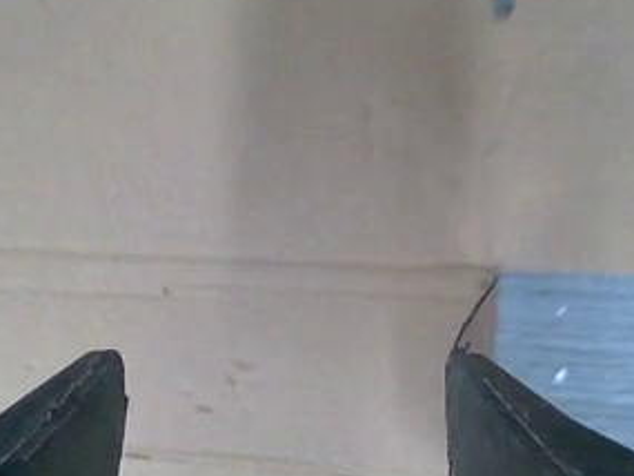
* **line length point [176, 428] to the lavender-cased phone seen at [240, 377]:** Can't see any lavender-cased phone
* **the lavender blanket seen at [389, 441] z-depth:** Can't see any lavender blanket
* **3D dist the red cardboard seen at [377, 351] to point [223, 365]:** Red cardboard not visible
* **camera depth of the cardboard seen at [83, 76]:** 8.6 inches
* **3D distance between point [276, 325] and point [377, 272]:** 1.2 inches
